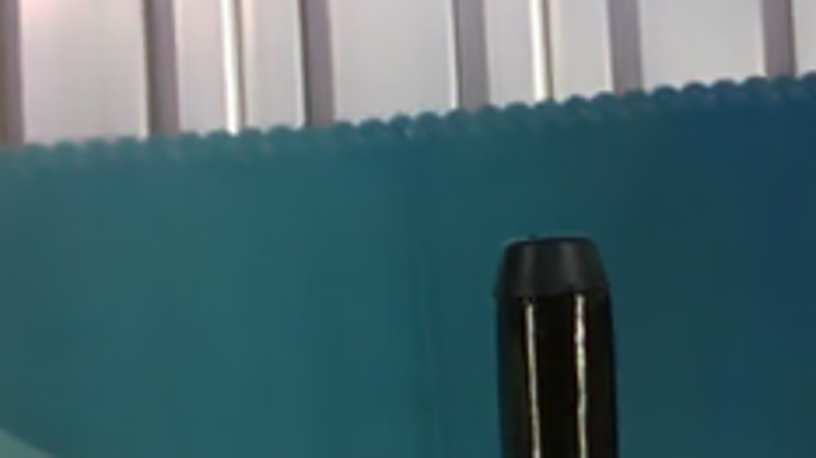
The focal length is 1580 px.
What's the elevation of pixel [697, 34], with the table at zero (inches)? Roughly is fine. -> It's 0 in up.
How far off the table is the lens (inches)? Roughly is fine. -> It's 16 in up.
